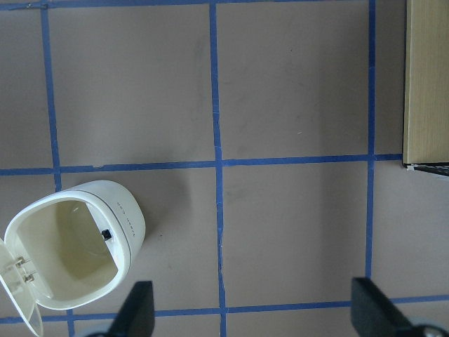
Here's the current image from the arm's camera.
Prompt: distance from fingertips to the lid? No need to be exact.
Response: 12 inches

